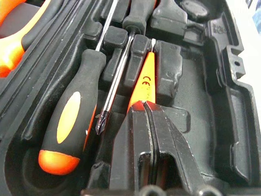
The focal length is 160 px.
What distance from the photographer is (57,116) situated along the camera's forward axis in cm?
8.7

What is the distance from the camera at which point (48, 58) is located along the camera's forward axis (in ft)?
0.33

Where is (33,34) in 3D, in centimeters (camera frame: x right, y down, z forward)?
(-6.7, -4.4, 10.9)

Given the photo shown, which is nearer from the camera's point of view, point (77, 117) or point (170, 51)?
point (77, 117)

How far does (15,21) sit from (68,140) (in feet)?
0.34

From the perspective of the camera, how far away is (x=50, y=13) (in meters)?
0.12

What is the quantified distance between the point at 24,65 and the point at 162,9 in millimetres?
128

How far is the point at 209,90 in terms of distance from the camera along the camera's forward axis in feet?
0.44

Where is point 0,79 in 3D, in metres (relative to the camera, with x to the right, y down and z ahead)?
(-0.075, -0.011, 0.091)

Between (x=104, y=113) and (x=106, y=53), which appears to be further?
(x=106, y=53)

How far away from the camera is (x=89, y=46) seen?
124 millimetres

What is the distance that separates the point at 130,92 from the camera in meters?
0.12

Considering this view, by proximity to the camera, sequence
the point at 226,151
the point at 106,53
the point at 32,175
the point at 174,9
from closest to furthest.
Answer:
the point at 32,175
the point at 226,151
the point at 106,53
the point at 174,9

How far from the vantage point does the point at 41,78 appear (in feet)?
0.30

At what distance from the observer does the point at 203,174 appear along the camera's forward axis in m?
0.10

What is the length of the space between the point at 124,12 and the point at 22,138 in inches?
5.22

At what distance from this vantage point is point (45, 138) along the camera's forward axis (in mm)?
82

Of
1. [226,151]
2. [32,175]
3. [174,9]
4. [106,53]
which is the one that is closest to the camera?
[32,175]

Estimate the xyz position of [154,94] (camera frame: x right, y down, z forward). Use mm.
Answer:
(16, -3, 107)

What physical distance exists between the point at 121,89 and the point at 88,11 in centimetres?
7.4

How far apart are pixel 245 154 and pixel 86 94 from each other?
102 mm

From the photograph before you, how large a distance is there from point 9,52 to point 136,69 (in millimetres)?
81

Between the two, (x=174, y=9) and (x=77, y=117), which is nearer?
(x=77, y=117)
